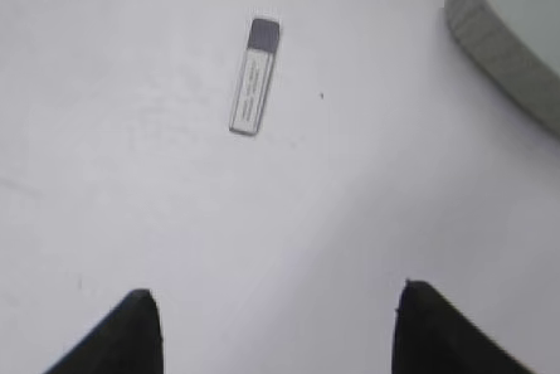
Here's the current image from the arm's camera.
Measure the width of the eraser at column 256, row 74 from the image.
about 1.8 centimeters
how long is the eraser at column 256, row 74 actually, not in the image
about 6.3 centimeters
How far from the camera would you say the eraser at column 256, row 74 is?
about 33.2 centimeters
